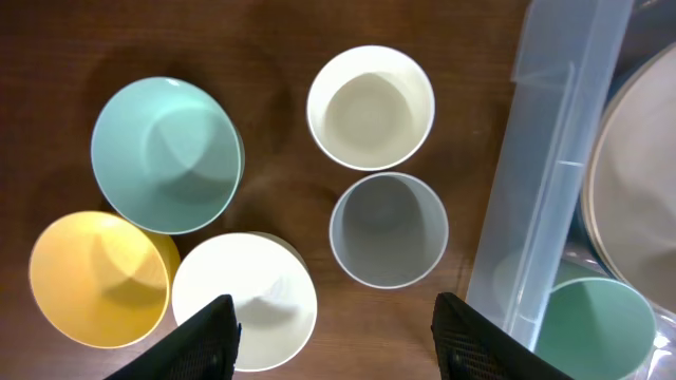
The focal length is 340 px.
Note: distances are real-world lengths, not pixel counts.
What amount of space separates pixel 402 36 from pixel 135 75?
0.775ft

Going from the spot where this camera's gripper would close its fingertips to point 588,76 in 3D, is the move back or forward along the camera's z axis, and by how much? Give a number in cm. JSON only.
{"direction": "forward", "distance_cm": 6.6}

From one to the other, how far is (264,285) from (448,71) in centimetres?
25.1

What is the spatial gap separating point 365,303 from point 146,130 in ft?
0.826

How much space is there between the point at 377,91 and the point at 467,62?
0.082 meters

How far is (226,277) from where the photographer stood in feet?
1.044

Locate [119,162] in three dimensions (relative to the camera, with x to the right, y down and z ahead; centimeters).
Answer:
(-18.4, -2.4, 28.4)

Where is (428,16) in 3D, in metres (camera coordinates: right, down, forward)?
(0.073, -0.145, 0.283)

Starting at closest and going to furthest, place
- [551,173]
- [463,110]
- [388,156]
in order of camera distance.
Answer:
1. [551,173]
2. [388,156]
3. [463,110]

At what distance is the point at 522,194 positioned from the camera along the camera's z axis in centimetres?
25.9

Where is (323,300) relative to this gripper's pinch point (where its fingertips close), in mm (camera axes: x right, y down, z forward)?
(-14, 69, 227)

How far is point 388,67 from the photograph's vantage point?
9.10 inches

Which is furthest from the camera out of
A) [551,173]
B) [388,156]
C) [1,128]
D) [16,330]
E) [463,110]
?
[16,330]

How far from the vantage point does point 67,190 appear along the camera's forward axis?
0.320 meters

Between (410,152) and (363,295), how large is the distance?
162 millimetres

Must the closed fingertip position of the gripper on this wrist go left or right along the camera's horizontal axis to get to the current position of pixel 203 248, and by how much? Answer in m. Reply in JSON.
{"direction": "left", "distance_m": 0.108}

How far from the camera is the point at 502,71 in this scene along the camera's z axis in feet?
0.936

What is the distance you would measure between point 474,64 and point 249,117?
7.77 inches

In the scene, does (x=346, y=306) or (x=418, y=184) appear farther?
(x=346, y=306)

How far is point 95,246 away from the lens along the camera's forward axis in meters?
0.318

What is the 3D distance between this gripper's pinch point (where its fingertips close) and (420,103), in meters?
0.167

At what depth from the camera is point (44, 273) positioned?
289mm

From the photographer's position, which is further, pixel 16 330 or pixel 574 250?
pixel 16 330

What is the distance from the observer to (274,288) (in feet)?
1.052

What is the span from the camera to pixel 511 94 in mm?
288

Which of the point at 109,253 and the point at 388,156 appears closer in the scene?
the point at 388,156

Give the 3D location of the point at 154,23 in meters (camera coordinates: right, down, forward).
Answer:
(-0.161, -0.146, 0.295)
